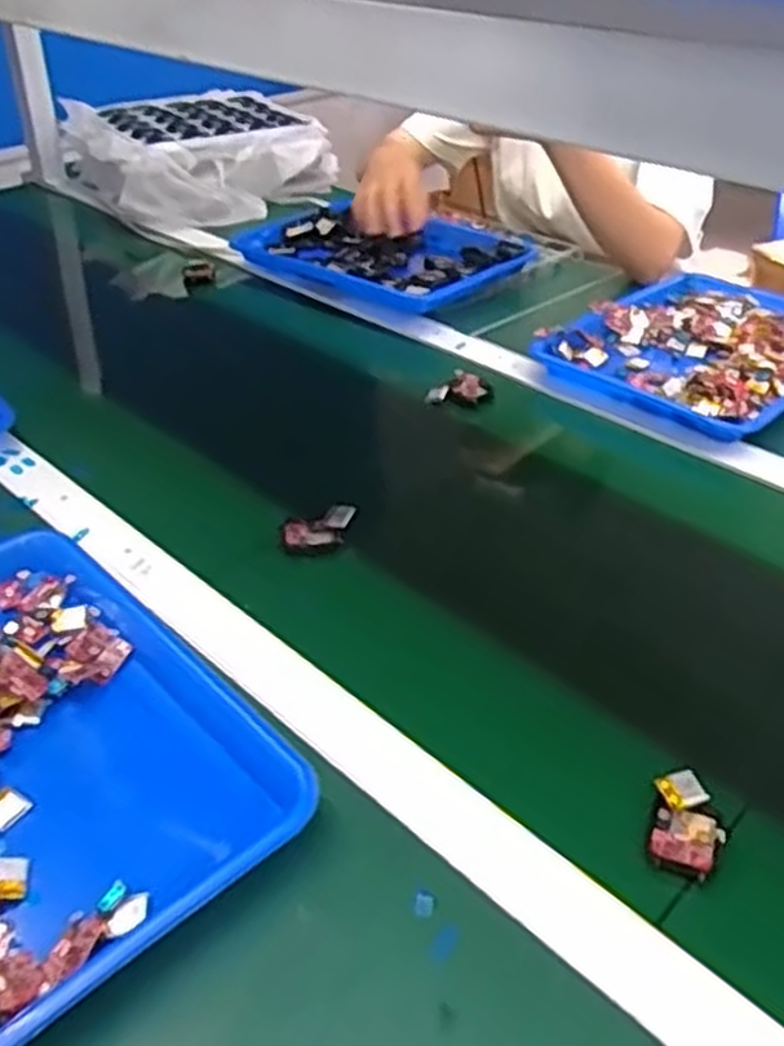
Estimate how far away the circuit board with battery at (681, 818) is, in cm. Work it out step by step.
Endpoints: (690, 769), (690, 879)
True size ≈ 5.9 cm
Size in the image = 879 − 769 = 110 px
Focal length ≈ 950 px
Distance from the camera = focal length × true size / size in the image = 950 × 5.9 / 110 = 51.0 cm
